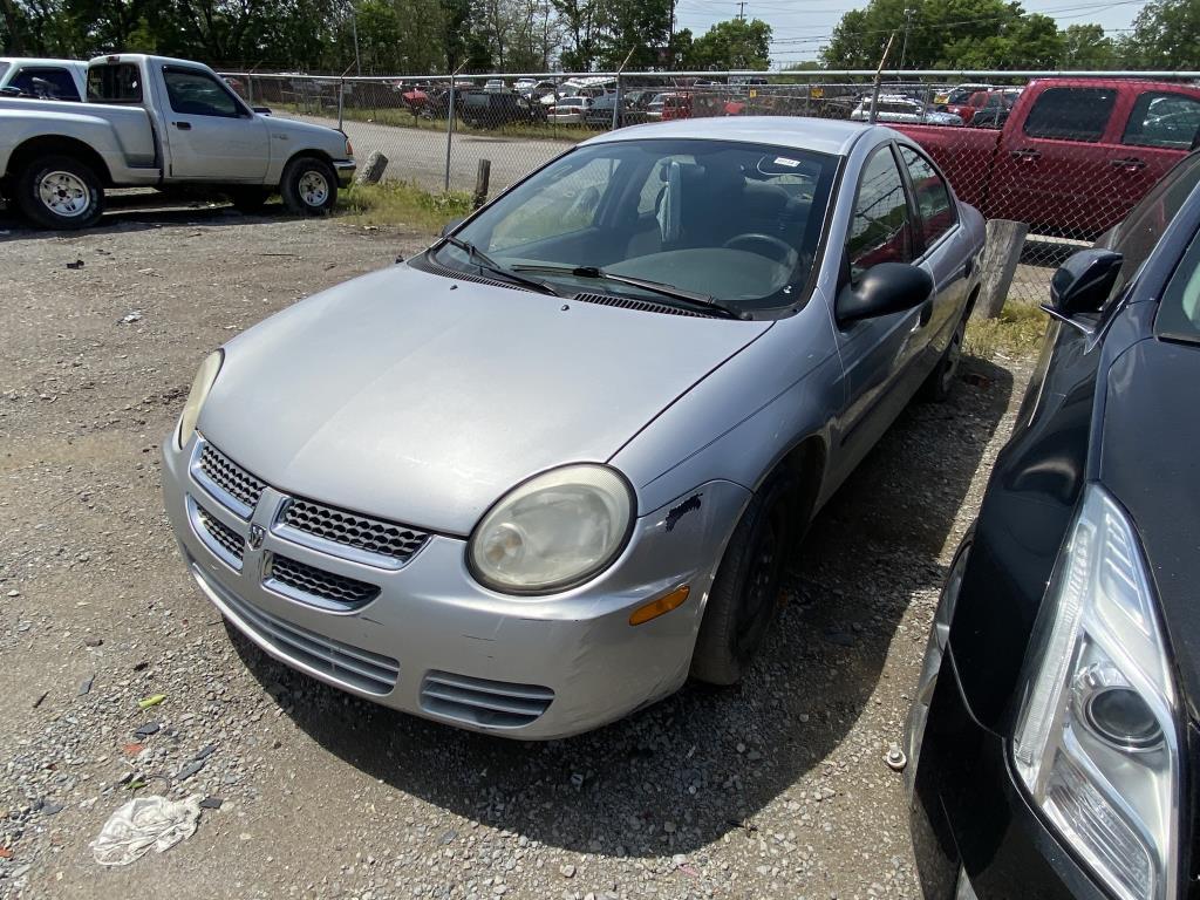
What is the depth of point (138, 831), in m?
1.902
